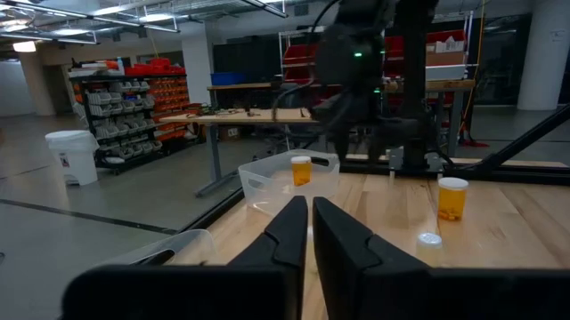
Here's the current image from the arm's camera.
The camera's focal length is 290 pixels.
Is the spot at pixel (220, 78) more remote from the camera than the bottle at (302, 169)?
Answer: Yes
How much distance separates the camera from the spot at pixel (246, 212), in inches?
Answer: 22.9 inches
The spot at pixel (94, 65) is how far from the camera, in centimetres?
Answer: 380.0 centimetres
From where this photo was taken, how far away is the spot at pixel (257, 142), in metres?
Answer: 4.998 metres
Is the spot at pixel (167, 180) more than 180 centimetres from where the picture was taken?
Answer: Yes
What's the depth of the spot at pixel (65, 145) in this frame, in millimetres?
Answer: 3406 millimetres
